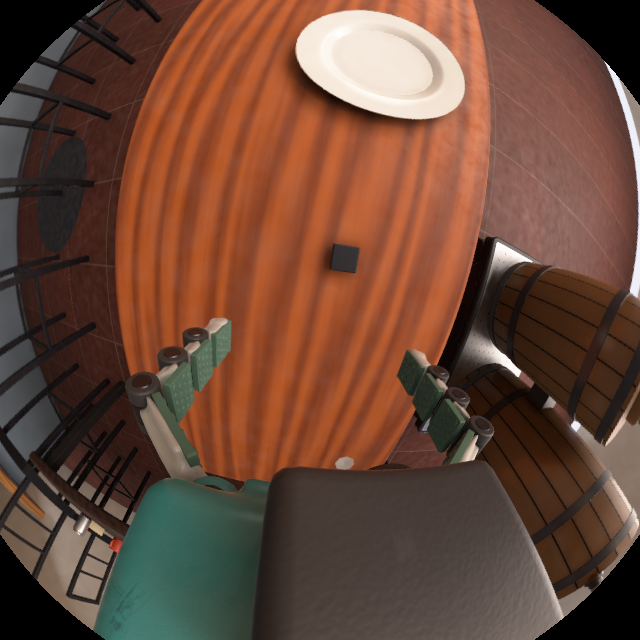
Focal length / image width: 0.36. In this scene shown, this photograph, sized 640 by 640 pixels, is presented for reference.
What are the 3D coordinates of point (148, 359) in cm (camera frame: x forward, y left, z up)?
(34.9, 32.2, -7.4)

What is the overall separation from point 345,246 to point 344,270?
3.1 cm

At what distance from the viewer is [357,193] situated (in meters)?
0.27

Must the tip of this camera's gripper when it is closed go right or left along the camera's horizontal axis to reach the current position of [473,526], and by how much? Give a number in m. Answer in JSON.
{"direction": "right", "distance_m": 0.017}

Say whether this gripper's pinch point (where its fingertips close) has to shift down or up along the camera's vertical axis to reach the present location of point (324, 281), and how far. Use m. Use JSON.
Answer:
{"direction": "up", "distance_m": 0.071}

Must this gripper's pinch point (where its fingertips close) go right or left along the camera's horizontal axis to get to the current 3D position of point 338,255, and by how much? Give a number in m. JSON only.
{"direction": "right", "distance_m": 0.024}

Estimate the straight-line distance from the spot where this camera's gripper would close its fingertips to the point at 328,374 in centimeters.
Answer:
22.1

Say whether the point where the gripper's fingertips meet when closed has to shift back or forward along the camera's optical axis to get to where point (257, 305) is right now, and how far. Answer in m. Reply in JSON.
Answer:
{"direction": "forward", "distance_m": 0.168}

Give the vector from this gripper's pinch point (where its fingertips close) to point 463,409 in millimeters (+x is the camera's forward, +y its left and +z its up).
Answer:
(-55, -71, -24)

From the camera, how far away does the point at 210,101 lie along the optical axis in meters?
0.20

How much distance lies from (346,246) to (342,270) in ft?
0.10

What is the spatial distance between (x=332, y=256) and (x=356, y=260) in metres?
0.03

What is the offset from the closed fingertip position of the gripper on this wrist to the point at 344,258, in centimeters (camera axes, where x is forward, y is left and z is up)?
(13.4, -3.1, 9.7)

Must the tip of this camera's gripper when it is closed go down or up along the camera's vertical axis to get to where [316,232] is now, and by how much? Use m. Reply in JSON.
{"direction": "up", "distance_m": 0.132}

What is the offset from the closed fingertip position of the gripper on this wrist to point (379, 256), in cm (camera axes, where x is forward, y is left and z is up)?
(14.7, -8.0, 10.4)

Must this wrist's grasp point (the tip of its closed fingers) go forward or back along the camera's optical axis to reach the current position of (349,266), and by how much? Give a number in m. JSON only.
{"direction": "forward", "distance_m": 0.138}

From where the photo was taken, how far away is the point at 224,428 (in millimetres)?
406

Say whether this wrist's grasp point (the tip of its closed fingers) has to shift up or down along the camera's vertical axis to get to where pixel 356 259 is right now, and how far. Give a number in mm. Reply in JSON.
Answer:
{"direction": "up", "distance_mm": 96}

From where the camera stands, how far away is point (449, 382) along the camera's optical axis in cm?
76.6

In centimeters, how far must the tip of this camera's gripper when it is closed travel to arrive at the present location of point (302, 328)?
18.3
